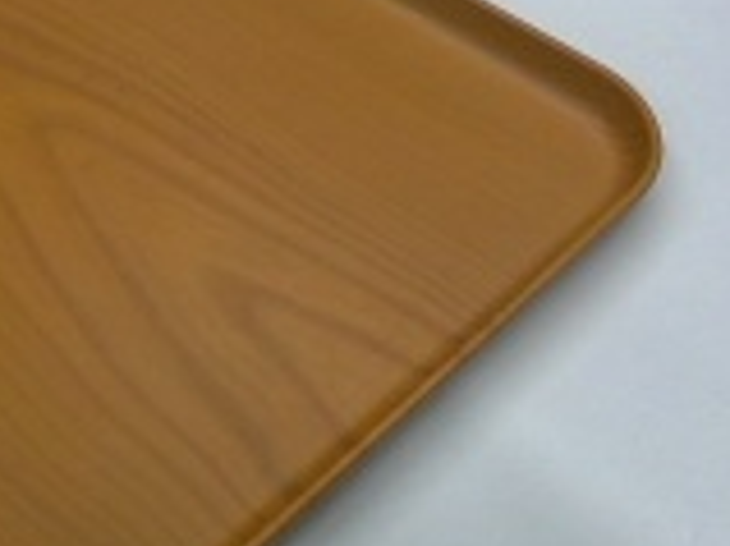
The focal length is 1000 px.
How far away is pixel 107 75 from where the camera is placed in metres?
0.293

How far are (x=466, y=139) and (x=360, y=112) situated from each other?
1.21 inches

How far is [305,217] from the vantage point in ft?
0.869

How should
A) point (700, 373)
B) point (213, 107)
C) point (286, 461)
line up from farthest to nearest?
point (213, 107) → point (700, 373) → point (286, 461)

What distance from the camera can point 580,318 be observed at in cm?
25.4

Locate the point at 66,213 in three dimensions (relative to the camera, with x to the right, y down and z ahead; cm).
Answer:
(-8.0, -1.6, 25.9)

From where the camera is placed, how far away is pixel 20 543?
20.3 centimetres

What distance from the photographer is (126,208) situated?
0.262m

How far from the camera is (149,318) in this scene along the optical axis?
0.791 ft

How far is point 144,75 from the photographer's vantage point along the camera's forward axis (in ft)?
0.964

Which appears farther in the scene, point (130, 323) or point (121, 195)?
point (121, 195)

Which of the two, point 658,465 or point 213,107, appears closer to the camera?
point 658,465

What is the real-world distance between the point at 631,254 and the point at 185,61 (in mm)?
138

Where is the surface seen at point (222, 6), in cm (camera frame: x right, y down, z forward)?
(-4.6, -8.5, 31.6)

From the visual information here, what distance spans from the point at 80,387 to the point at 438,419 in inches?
3.28

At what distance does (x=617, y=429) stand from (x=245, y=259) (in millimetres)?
97

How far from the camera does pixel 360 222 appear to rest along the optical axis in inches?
10.43

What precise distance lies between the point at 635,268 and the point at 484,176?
0.045 metres

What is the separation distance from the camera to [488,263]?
0.853 feet

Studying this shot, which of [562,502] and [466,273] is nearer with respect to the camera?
[562,502]

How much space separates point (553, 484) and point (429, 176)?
91mm

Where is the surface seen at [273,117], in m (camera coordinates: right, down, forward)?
(-0.027, -0.045, 0.287)

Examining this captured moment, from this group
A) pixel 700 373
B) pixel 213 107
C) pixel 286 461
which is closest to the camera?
pixel 286 461
